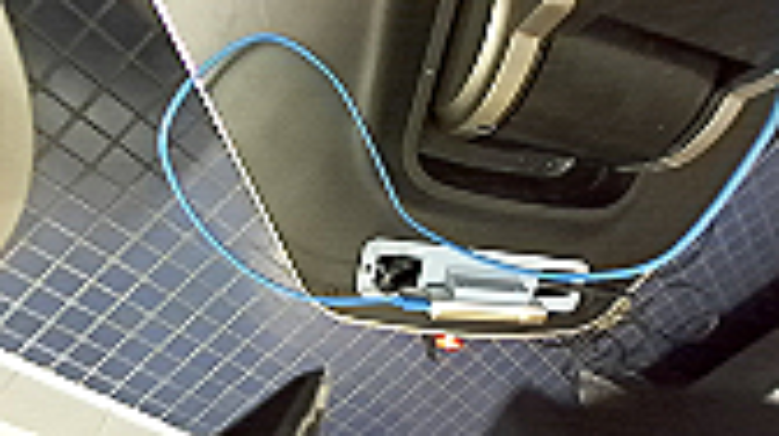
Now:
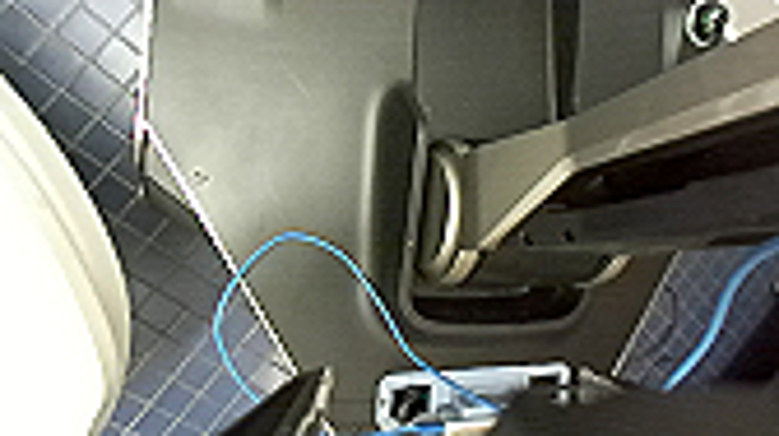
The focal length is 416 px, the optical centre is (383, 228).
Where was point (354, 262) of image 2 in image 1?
[349, 94]
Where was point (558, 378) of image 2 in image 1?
[572, 275]
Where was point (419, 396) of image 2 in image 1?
[409, 267]
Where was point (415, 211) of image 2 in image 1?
[442, 24]
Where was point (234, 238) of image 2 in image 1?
[193, 26]
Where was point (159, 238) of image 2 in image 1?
[141, 52]
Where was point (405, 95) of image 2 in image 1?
out of view
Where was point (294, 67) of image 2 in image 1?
out of view
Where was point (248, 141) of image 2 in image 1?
out of view
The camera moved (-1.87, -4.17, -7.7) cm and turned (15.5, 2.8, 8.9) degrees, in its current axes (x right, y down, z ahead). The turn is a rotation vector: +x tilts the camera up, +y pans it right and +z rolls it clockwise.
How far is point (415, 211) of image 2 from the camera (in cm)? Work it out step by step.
Same point in image 1: (442, 24)
Lens distortion: small
With the camera's turn undone = (442, 24) rotated by (-15.5, -2.8, -8.9) degrees = (396, 146)
Disparity in y = 146 − 211 = -65 px
Pixels from centre = 146 − 228 = -82 px
Depth = (focal length × move down − pixels from centre × move ahead) / disparity = (416 × (-4.17) − (-82) × (-7.7)) / (-65) = (-1734.72 − 631.4) / (-65) = -2366.12 / (-65) = 36.4 cm
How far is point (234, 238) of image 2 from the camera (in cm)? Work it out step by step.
Same point in image 1: (193, 26)
Lens distortion: small
With the camera's turn undone = (193, 26) rotated by (-15.5, -2.8, -8.9) degrees = (165, 179)
Disparity in x = 165 − 234 = -69 px
Pixels from centre = 165 − 383 = -218 px
Depth = (focal length × move right − pixels from centre × move ahead) / disparity = (416 × (-1.87) − (-218) × (-7.7)) / (-69) = (-777.92 − 1678.6) / (-69) = -2456.52 / (-69) = 35.6 cm
